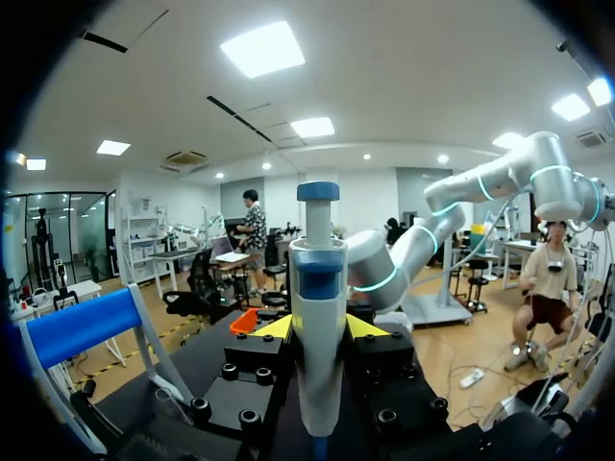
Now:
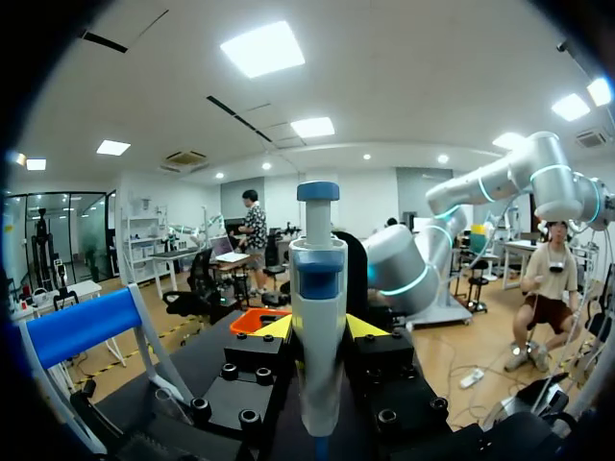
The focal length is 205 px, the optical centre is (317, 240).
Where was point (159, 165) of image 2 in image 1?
[158, 165]
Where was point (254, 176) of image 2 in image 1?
[254, 176]
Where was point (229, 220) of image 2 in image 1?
[229, 220]
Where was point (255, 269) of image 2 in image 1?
[254, 269]
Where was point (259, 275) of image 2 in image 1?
[259, 275]
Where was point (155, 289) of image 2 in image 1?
[155, 289]
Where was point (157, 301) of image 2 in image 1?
[157, 301]
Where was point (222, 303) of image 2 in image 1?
[222, 303]
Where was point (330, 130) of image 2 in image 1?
[330, 130]
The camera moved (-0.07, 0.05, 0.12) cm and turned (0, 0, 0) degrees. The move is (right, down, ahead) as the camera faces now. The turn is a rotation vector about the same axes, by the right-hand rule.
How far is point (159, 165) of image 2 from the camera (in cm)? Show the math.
Match in image 1: (158, 165)
Lens distortion: too large to triangulate
Depth by eye ~ 326.0 cm
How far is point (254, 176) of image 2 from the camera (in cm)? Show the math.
Match in image 1: (254, 176)
Lens distortion: small
With the camera's turn undone = (254, 176) rotated by (0, 0, 0) degrees = (254, 176)
Parallax in x = 254 - 254 = 0 px, too small to triangulate
Depth by eye ~ 552.0 cm
